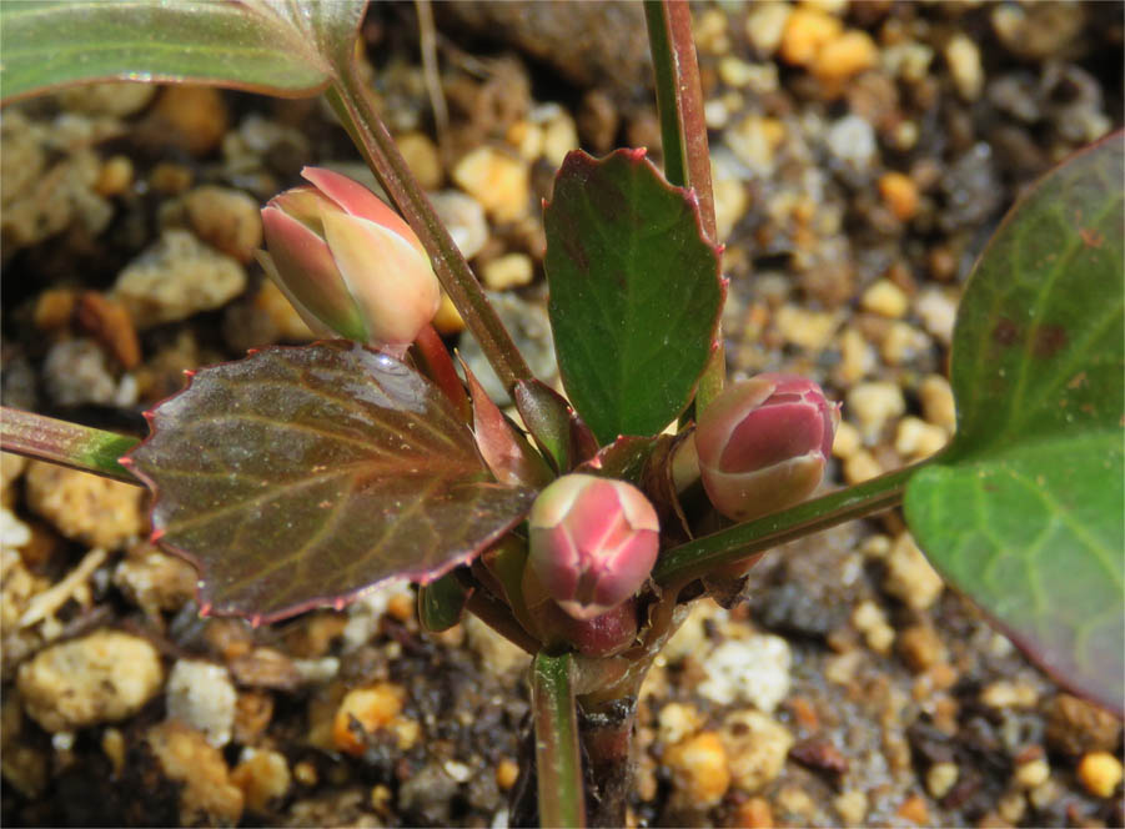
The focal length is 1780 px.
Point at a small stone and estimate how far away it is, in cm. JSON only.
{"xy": [90, 681], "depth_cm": 10.7}
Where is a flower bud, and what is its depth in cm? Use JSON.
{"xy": [348, 261], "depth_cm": 8.0}
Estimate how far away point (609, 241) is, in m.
0.081
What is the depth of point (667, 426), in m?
0.084
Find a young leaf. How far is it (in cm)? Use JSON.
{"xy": [319, 480], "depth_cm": 7.6}
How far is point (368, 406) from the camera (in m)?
0.080
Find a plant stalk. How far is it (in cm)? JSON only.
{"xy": [425, 222], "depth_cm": 8.4}
